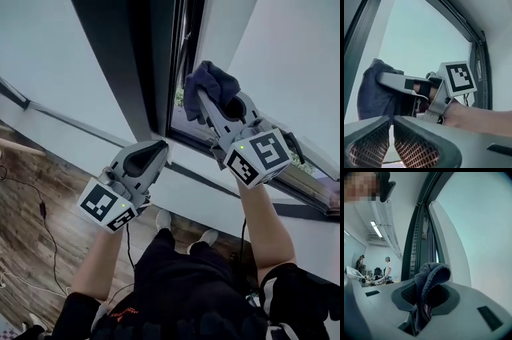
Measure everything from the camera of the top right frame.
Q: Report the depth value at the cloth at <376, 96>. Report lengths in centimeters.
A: about 19.0 centimeters
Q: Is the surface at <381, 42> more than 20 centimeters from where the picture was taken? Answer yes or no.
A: yes
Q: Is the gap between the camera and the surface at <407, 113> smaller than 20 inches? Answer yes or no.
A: yes
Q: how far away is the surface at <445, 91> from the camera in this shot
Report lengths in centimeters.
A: about 20.0 centimeters
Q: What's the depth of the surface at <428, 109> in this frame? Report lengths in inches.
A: about 7.9 inches
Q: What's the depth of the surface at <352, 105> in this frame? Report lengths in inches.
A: about 10.9 inches
